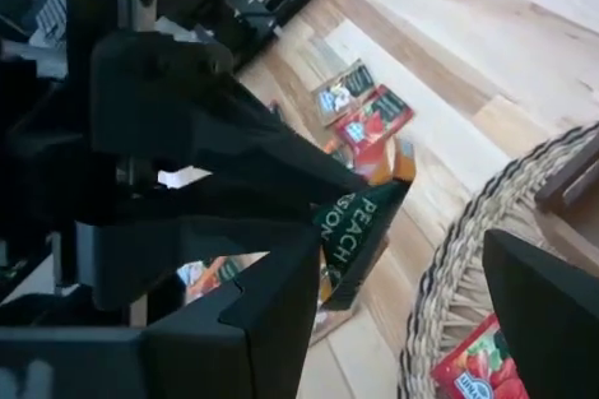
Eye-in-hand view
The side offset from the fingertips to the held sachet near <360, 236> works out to 1.1 centimeters left.
